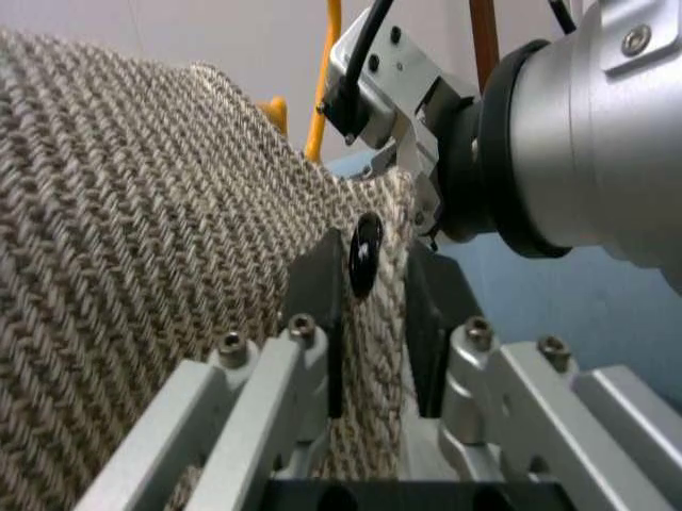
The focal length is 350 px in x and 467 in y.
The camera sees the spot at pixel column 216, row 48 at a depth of 70.6 centimeters.
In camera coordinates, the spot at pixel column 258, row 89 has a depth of 74.5 centimeters.
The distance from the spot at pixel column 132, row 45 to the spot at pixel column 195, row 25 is 13.3 centimeters.
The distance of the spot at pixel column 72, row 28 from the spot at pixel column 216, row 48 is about 26.6 centimeters.
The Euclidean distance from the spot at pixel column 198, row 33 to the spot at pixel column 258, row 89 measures 13.8 centimeters.
